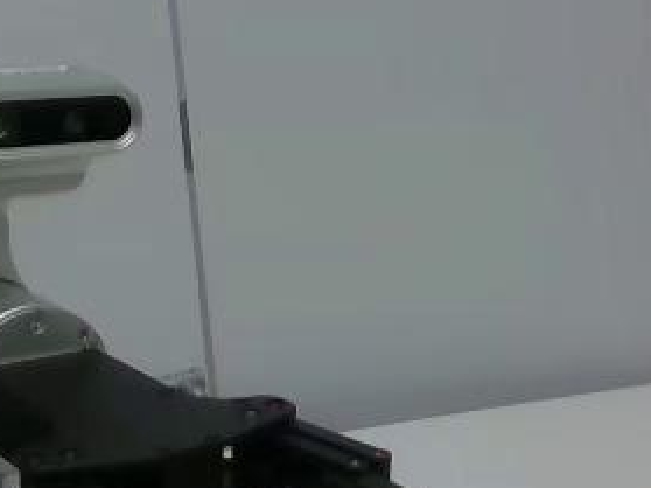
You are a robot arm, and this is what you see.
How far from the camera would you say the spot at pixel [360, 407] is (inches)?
That's 35 inches.
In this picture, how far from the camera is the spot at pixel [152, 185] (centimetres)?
Depth: 83 centimetres.
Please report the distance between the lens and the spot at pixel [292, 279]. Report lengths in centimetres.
Depth: 86 centimetres.
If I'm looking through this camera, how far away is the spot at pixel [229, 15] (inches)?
Somewhere near 32 inches.
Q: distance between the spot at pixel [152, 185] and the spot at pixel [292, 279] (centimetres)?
approx 10 centimetres
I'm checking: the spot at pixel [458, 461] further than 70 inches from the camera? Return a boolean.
false
